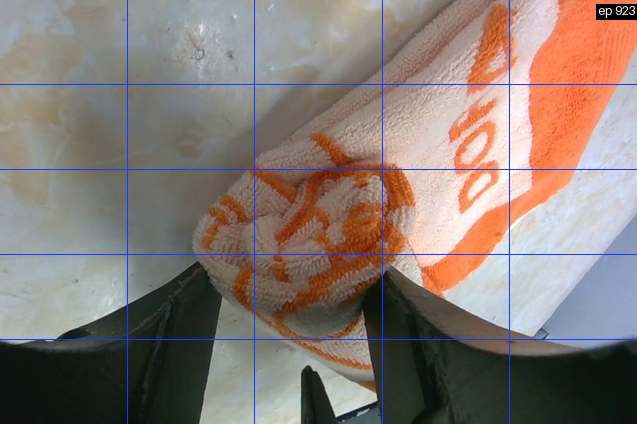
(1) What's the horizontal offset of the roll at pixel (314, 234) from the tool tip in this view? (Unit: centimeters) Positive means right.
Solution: 0.8
